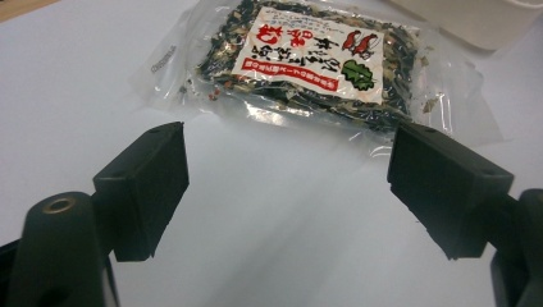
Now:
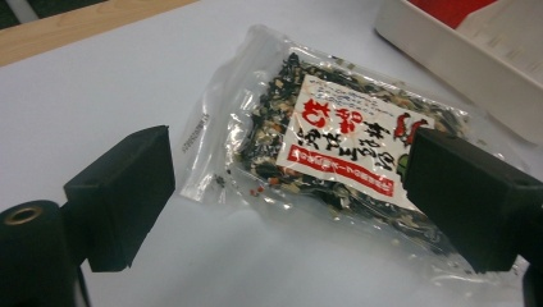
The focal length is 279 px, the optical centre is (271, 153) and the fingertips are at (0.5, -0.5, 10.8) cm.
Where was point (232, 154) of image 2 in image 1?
[193, 68]
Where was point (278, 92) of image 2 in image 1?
[236, 21]
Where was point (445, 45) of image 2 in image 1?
out of view
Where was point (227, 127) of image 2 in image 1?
[189, 49]
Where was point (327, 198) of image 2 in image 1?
[274, 94]
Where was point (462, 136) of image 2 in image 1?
[412, 46]
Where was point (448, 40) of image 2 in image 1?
out of view
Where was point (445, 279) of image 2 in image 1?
[381, 151]
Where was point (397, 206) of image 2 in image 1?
[340, 97]
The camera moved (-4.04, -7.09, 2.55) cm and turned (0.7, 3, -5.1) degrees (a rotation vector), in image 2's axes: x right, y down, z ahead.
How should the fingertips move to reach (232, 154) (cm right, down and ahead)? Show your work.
In image 1: (193, 68)
Lens distortion: small
With the camera's turn undone = (193, 68) rotated by (-0.7, -3, 5.1) degrees = (185, 63)
Shift in y = 63 - 154 = -91 px
Pixels from centre = 63 - 153 = -90 px
Depth = (focal length · move down - pixels from centre · move ahead) / shift = (279 · (-7.09) - (-90) · 2.55) / (-91) = (-1978.11 - (-229.5)) / (-91) = -1748.61 / (-91) = 19.2 cm
Right of the camera = (x - centre x) · depth / focal length = (232 - 271) · 19.2 / 279 = -2.7 cm
Down from the camera = (y - centre y) · depth / focal length = (154 - 153) · 19.2 / 279 = 0.1 cm
Offset = (right, down, depth) - fingertips = (-2.7, 0.1, 19.2) - (0.5, -0.5, 10.8) = (-3.2, 0.6, 8.4) cm
Between the fingers? no
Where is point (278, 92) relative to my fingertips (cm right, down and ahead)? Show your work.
In image 1: (236, 21)
Lens distortion: small
With the camera's turn undone = (236, 21) rotated by (-0.7, -3, 5.1) degrees = (233, 21)
Shift in y = 21 - 92 = -71 px
Pixels from centre = 21 - 153 = -132 px
Depth = (focal length · move down - pixels from centre · move ahead) / shift = (279 · (-7.09) - (-132) · 2.55) / (-71) = (-1978.11 - (-336.6)) / (-71) = -1641.51 / (-71) = 23.1 cm
Right of the camera = (x - centre x) · depth / focal length = (278 - 271) · 23.1 / 279 = 0.6 cm
Down from the camera = (y - centre y) · depth / focal length = (92 - 153) · 23.1 / 279 = -5.1 cm
Offset = (right, down, depth) - fingertips = (0.6, -5.1, 23.1) - (0.5, -0.5, 10.8) = (0.1, -4.6, 12.3) cm
Between the fingers? no
